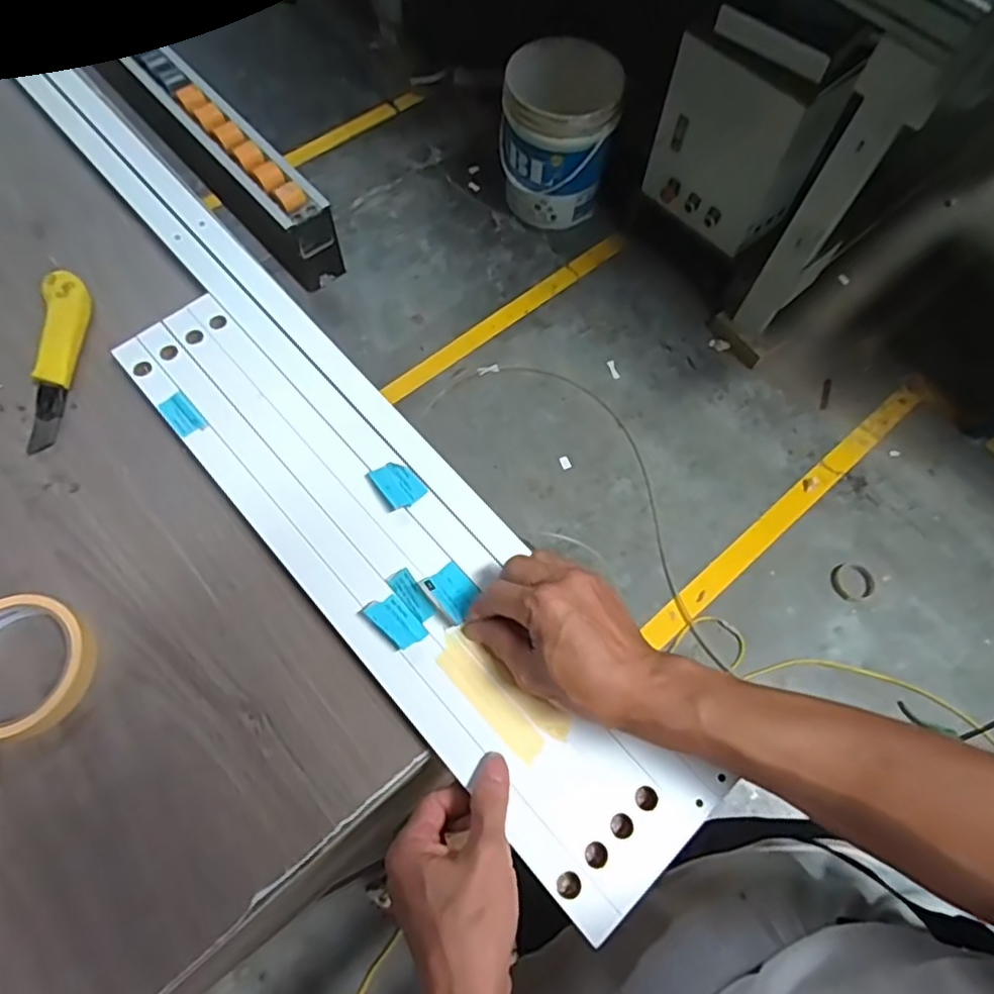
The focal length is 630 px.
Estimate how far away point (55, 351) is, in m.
0.524
